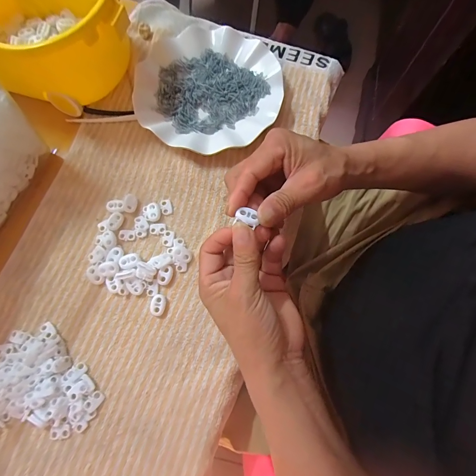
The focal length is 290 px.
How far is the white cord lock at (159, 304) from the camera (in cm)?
30.6
